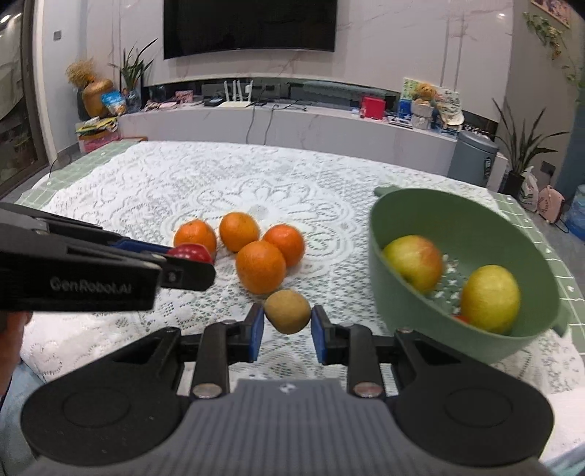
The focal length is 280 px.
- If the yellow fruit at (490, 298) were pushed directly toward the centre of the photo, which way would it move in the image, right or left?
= left
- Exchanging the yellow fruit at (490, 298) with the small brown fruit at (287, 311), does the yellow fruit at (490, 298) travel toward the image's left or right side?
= left
